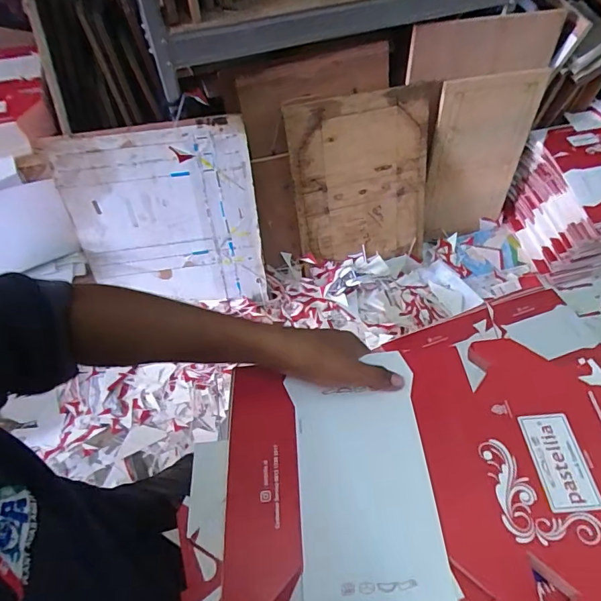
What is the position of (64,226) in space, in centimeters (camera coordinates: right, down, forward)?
(-64.1, -20.1, 120.3)

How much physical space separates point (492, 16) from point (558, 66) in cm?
25.5

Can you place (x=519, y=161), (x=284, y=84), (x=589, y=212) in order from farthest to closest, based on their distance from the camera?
(x=519, y=161)
(x=589, y=212)
(x=284, y=84)

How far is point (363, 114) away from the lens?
118.8 centimetres

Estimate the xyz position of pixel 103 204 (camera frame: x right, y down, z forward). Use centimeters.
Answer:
(-51.8, -25.3, 116.4)

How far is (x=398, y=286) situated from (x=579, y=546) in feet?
3.695

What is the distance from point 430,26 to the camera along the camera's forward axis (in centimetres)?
110.8

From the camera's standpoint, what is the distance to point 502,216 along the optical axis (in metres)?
1.580

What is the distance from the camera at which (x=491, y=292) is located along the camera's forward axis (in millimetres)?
1453

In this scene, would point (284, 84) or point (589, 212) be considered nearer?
point (284, 84)

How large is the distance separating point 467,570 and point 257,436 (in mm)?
216

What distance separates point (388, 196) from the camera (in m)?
1.339

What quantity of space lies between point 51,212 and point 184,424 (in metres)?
0.678

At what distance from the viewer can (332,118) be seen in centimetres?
117.6

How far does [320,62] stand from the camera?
3.598 ft

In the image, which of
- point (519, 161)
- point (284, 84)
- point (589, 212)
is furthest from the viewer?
point (519, 161)

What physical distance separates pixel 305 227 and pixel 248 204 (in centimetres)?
22.6

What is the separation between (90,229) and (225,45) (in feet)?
1.926

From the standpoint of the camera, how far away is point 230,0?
938mm

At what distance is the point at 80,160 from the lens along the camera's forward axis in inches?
43.30

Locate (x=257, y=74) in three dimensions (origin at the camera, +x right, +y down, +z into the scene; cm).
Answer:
(-10.6, -55.6, 108.9)

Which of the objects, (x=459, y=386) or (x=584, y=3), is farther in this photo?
(x=584, y=3)

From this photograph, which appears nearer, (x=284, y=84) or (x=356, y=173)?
(x=284, y=84)
